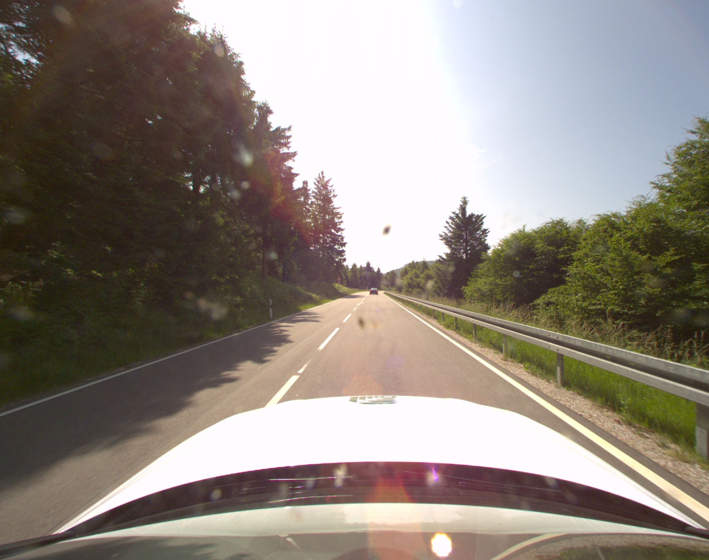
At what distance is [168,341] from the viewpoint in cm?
867

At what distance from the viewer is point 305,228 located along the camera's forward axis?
41.2 m

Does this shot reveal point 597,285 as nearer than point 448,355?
No

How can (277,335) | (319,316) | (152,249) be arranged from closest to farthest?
1. (277,335)
2. (152,249)
3. (319,316)

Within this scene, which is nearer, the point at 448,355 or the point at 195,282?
the point at 448,355

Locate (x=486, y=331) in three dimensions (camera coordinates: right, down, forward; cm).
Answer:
(368, 141, 782)

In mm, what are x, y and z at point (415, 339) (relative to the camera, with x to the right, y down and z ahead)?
(1780, 1695, 8162)

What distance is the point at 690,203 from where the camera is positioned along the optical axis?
948 centimetres

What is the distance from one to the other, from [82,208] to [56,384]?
6.14 m

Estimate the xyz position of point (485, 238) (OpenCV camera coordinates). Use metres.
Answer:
(15.89, -4.90, 34.03)

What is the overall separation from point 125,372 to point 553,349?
25.7 ft

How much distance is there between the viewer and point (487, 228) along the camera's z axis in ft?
111

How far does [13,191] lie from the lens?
288 inches

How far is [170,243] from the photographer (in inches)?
462

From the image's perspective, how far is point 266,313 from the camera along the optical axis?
55.1 ft

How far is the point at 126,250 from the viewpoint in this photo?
969 centimetres

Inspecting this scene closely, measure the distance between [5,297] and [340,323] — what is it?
9428 millimetres

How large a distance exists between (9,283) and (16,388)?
4.67 meters

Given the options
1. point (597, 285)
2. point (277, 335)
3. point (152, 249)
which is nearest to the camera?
point (277, 335)

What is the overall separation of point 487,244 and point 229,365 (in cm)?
3537

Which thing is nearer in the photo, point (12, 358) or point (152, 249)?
point (12, 358)

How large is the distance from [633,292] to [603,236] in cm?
284

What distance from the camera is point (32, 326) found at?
713 cm
